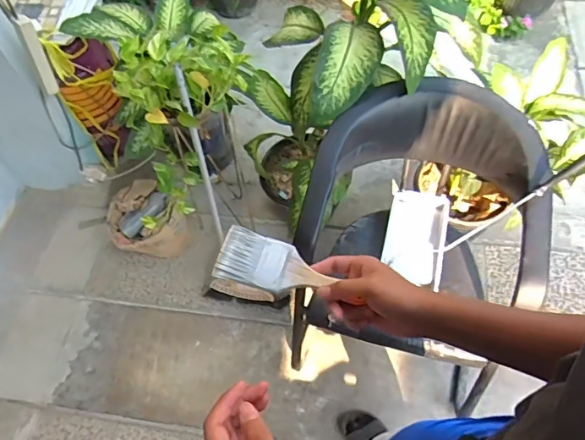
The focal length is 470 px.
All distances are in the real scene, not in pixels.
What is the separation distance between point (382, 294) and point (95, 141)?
1.768m

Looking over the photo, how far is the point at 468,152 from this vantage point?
1277 millimetres

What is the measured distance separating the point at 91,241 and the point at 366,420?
128.6 cm

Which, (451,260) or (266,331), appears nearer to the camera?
(451,260)

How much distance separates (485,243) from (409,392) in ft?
2.189

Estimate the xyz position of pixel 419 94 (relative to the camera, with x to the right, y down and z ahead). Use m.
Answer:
(0.333, -0.329, 1.243)

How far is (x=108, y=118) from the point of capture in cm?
195.6

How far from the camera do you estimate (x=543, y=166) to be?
1182 millimetres

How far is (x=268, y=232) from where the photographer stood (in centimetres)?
193.1

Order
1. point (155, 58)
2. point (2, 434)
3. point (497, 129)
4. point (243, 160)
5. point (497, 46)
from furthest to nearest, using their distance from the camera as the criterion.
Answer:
point (497, 46) > point (243, 160) > point (2, 434) > point (155, 58) > point (497, 129)

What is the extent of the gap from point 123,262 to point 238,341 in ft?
1.988

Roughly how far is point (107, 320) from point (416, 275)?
3.842 feet

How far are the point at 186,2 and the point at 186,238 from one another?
888mm

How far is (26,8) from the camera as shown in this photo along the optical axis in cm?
168.8

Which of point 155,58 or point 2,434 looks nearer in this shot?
point 155,58

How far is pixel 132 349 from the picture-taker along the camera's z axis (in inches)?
68.46

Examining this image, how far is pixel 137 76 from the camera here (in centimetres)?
128.0

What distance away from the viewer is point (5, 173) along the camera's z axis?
199.6 cm

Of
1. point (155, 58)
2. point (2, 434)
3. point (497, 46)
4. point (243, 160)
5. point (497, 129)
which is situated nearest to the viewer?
point (497, 129)

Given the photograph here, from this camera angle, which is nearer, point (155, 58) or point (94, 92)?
point (155, 58)

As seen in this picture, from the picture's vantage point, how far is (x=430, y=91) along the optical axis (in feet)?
4.059

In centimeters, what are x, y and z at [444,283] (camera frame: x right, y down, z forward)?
(41.9, 17.4, 130.9)

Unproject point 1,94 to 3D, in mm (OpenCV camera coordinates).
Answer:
(-1010, -435, 1644)
